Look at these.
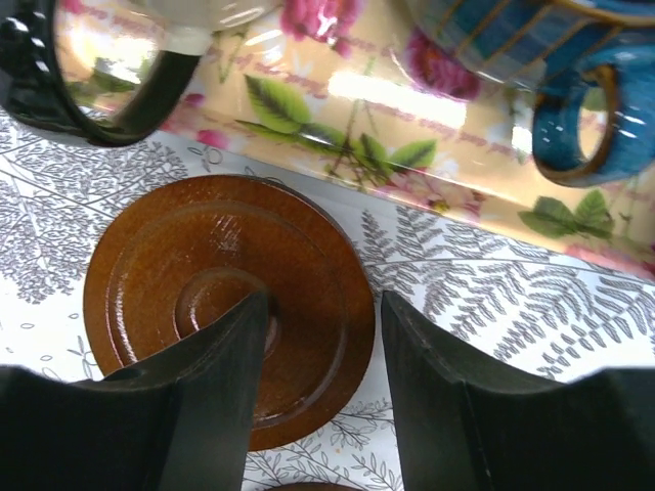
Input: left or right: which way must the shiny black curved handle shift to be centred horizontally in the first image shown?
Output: Right
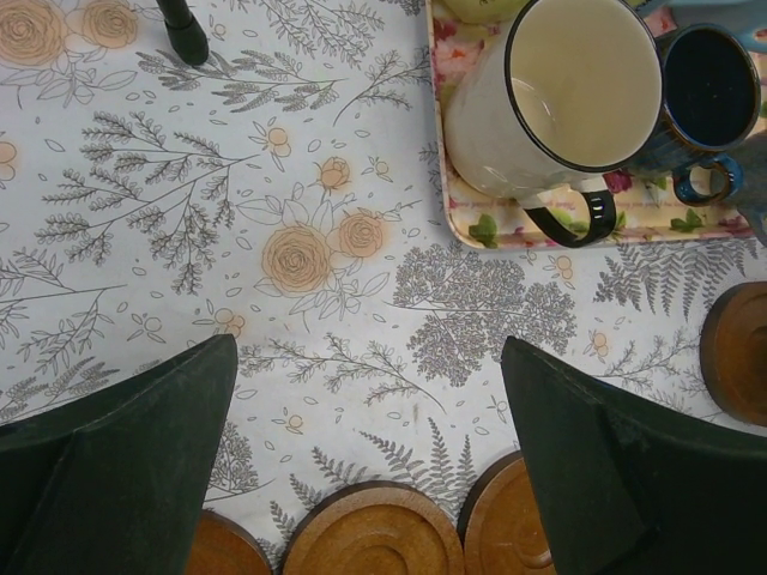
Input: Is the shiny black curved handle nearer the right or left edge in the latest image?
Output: Right
